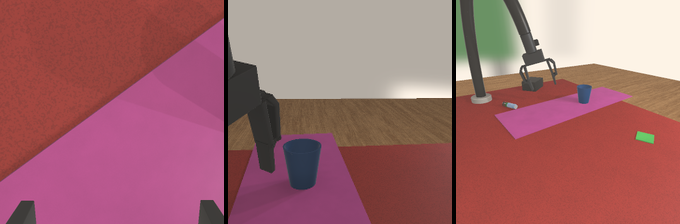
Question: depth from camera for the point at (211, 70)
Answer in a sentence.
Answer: The point at (211, 70) appears at a camera distance of 0.27 m.

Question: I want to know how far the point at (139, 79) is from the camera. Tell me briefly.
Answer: The scene depth at the point at (139, 79) is 0.26 m.

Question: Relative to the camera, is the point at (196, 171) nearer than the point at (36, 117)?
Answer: No

